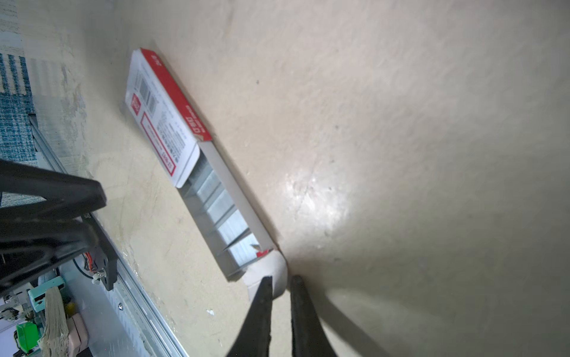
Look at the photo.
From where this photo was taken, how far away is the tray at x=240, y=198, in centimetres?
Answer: About 10.3 centimetres
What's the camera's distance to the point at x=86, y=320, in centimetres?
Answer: About 46.9 centimetres
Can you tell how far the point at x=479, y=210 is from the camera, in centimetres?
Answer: About 5.5 centimetres
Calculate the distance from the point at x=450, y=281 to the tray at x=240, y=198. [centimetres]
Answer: About 8.7 centimetres
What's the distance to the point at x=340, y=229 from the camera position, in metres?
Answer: About 0.079 metres
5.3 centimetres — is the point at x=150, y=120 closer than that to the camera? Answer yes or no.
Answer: No
